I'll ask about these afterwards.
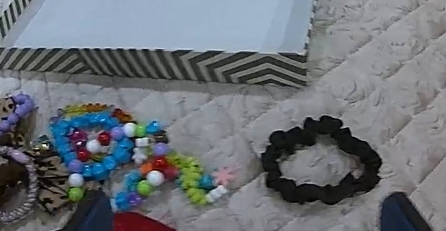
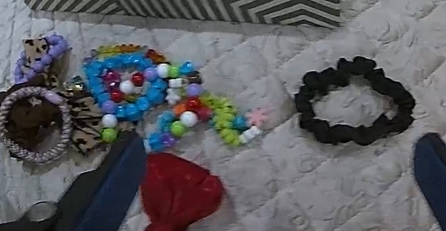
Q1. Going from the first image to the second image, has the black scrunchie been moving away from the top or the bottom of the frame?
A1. the bottom

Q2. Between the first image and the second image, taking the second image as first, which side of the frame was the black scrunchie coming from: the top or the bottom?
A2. the top

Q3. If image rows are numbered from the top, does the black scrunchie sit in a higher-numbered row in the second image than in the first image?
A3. no

